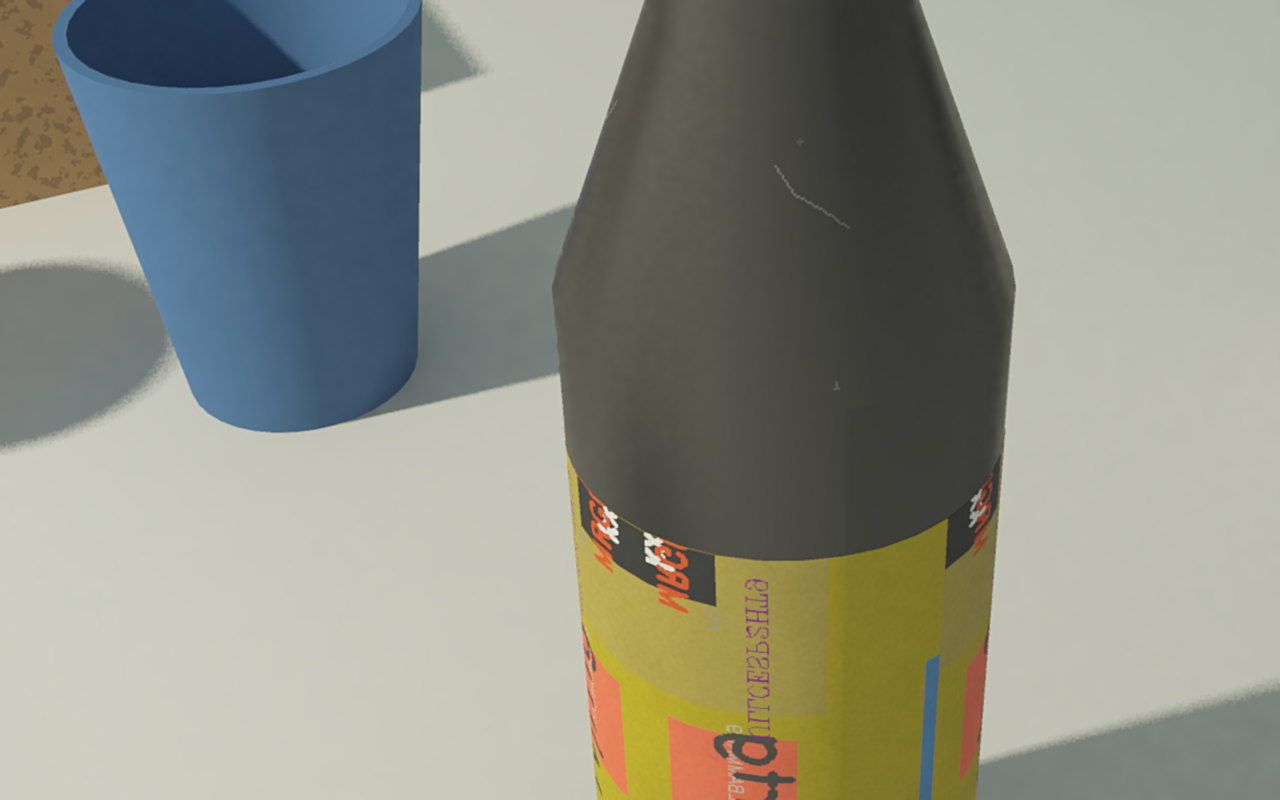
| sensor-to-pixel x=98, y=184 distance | 56.3 centimetres. |
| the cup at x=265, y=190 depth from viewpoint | 41.2 centimetres. |
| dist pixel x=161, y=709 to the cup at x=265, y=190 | 11.1 centimetres. |
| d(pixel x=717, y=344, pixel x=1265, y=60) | 42.1 centimetres. |
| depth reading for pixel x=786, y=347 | 22.4 centimetres. |
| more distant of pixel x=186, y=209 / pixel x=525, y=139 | Pixel x=525, y=139. |
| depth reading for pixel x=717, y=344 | 22.6 centimetres. |
